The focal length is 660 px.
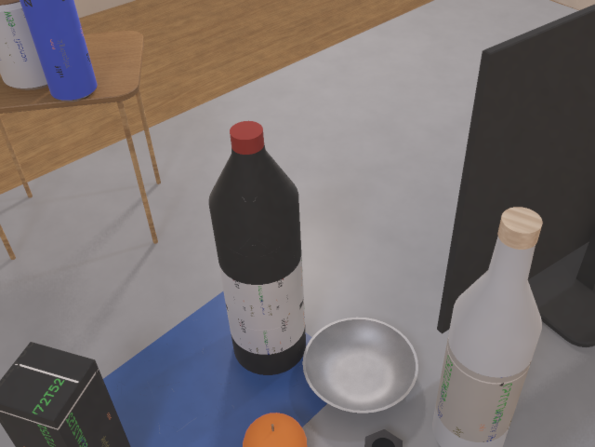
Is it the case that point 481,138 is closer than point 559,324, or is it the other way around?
point 481,138

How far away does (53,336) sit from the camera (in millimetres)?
818

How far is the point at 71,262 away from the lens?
0.914 meters

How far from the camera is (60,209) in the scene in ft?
3.281

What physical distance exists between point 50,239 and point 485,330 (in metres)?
0.657

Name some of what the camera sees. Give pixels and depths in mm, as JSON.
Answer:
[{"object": "bottle", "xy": [491, 342], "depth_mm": 549}, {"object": "bowl", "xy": [360, 365], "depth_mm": 762}]

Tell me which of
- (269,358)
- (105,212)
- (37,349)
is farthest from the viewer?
(105,212)

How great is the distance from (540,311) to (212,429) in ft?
1.370

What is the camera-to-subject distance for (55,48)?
2.307ft

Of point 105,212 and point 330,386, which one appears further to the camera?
point 105,212

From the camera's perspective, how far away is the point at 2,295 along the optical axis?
0.872 meters

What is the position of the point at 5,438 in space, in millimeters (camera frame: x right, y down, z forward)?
(-319, 234, 716)

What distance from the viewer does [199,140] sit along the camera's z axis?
1.121 metres

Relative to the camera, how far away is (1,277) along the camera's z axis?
0.898 meters

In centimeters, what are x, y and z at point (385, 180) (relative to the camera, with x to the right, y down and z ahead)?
(13.7, -6.7, 102.1)

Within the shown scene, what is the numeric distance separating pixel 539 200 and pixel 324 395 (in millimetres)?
307

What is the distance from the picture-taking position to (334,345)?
0.779 meters

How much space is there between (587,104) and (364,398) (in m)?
0.381
